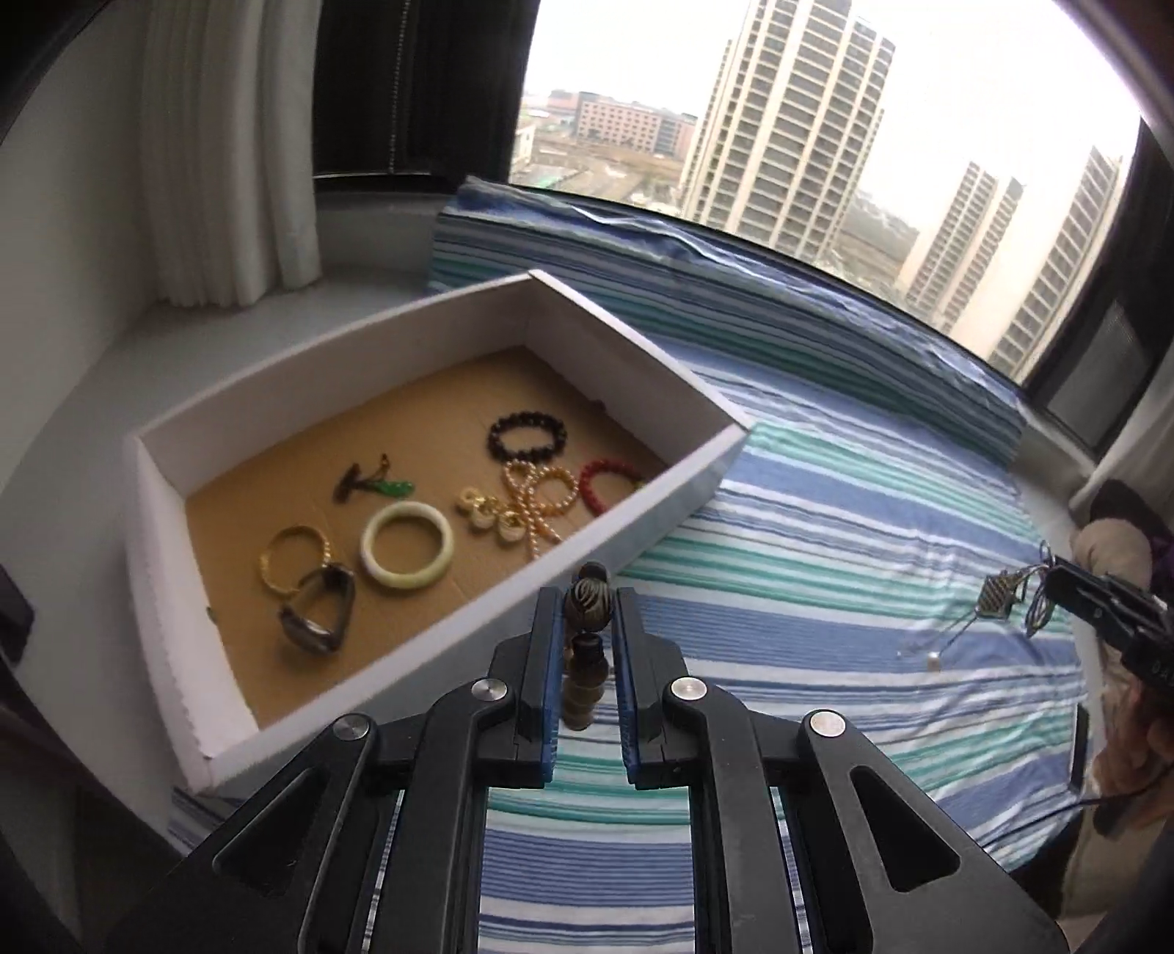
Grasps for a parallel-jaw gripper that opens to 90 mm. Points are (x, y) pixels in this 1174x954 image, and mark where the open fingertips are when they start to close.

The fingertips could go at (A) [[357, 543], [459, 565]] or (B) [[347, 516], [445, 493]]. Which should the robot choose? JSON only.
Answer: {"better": "A", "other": "slips"}

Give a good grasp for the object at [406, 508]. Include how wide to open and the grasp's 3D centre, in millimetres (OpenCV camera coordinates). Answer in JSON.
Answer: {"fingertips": [[354, 561], [459, 535]], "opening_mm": 90, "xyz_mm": [-142, 51, 342]}

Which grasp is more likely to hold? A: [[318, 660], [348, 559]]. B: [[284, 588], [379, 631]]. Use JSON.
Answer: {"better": "A", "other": "slips"}

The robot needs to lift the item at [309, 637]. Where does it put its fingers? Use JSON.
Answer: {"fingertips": [[271, 610], [372, 638]]}

